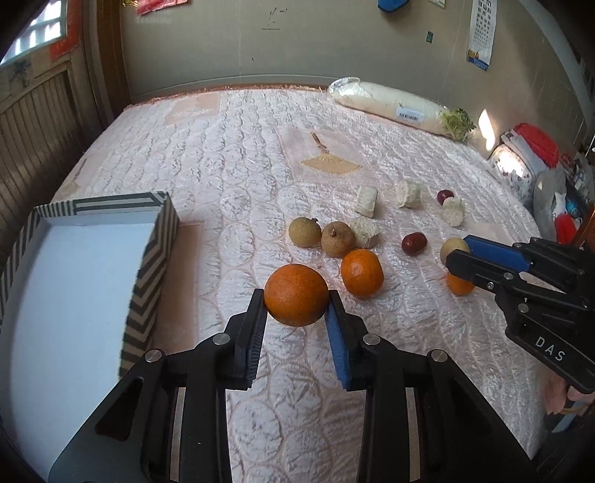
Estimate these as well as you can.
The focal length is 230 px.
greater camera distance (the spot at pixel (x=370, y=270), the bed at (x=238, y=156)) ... the bed at (x=238, y=156)
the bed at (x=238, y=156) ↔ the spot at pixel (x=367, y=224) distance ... 17 centimetres
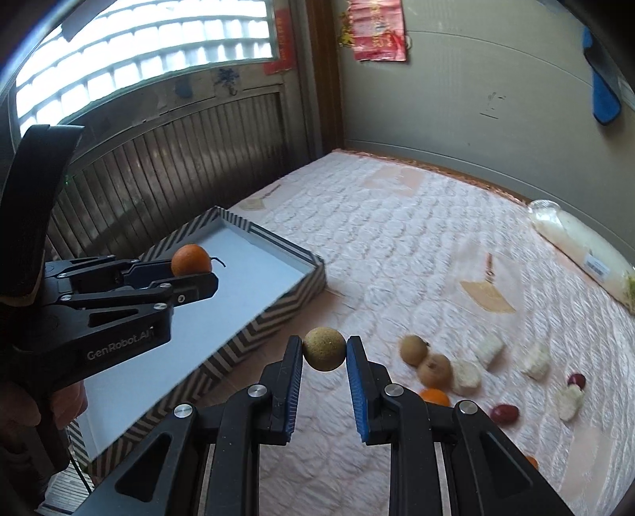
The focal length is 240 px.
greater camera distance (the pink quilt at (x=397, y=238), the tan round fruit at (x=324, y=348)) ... the pink quilt
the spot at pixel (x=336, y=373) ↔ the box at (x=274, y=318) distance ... 7 centimetres
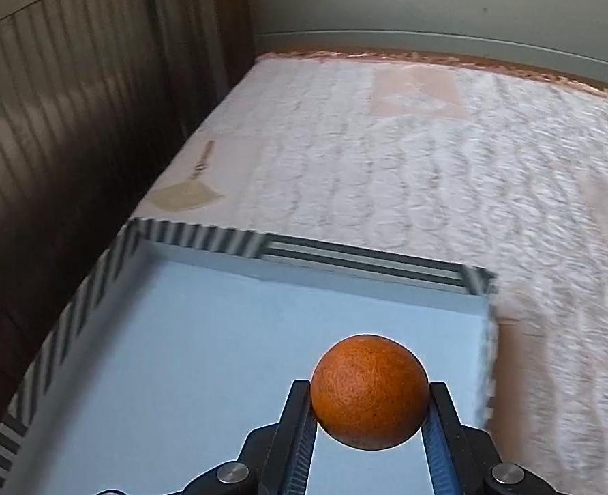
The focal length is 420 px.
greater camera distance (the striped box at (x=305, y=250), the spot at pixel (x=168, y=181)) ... the spot at pixel (x=168, y=181)
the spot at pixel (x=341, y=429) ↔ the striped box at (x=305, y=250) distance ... 14 centimetres
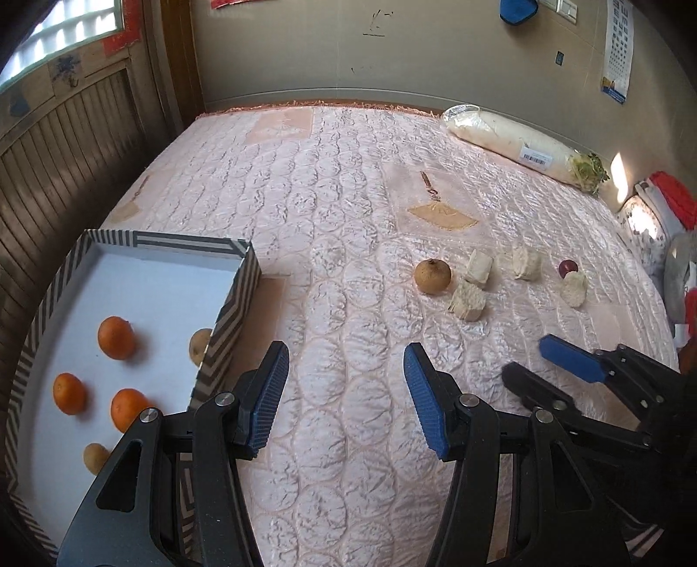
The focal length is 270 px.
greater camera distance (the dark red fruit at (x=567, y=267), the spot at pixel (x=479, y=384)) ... the dark red fruit at (x=567, y=267)
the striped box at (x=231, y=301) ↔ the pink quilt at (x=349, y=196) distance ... 17 centimetres
